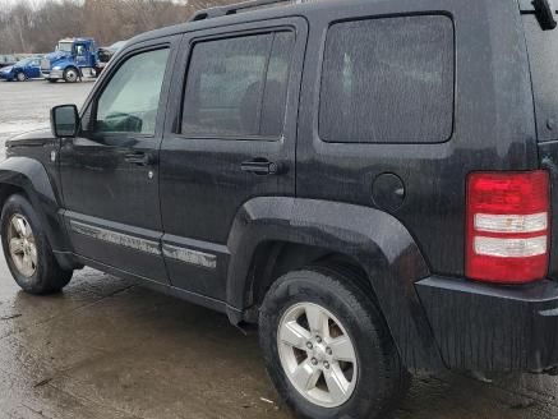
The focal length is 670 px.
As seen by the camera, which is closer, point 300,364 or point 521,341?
point 521,341

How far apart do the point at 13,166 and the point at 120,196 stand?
143cm

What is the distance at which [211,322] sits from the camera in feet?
15.2

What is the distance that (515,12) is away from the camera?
2.48m

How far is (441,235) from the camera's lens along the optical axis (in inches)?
102

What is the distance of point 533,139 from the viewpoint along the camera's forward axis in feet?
7.91

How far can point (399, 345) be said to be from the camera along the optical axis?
2.76 m

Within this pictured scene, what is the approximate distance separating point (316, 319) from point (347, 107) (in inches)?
38.6

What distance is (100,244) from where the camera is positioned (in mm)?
4438

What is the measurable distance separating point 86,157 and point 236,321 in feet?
5.42

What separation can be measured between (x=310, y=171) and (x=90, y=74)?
42751 millimetres

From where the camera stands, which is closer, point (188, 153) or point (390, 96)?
point (390, 96)

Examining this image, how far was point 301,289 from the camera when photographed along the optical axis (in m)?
3.05

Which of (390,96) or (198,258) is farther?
(198,258)

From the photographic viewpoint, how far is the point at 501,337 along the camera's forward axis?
249 centimetres

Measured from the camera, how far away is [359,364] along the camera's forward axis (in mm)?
2901

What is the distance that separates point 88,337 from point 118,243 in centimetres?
73

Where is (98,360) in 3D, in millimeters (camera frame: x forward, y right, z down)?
(4123, -1094, 923)

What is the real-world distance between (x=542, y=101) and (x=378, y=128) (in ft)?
2.15

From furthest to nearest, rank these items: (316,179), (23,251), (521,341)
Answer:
(23,251)
(316,179)
(521,341)

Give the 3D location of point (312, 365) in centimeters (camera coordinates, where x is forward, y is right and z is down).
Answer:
(315, 16, 74)

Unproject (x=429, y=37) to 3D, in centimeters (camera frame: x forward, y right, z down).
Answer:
(265, 61, -69)

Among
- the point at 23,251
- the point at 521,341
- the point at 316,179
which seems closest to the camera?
the point at 521,341
